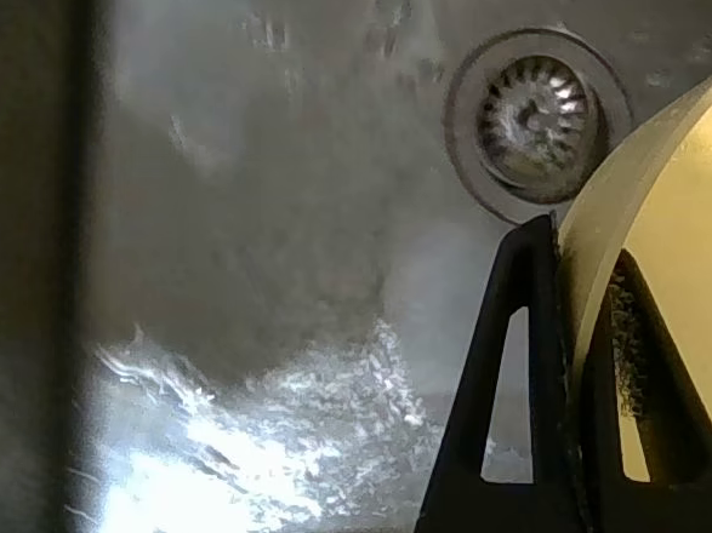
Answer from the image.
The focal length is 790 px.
Question: Distance of the drain at <534, 116> from the lens in mm?
Answer: 406 mm

Question: Distance of the surface at <141, 218> from the lens in mm?
Answer: 371 mm

Question: Distance of the surface at <410, 228> from the lens in mm?
Answer: 393 mm

Question: Distance of the surface at <405, 211> from the lens in mm?
Answer: 392 mm

Question: Distance of the surface at <100, 252> from the lens in mm?
Answer: 368 mm

Question: Distance of the surface at <436, 217> from the lens in mm?
Answer: 395 mm

Question: I want to know how far the surface at <149, 247> is from the camera. (Unit: mm)
Answer: 371 mm

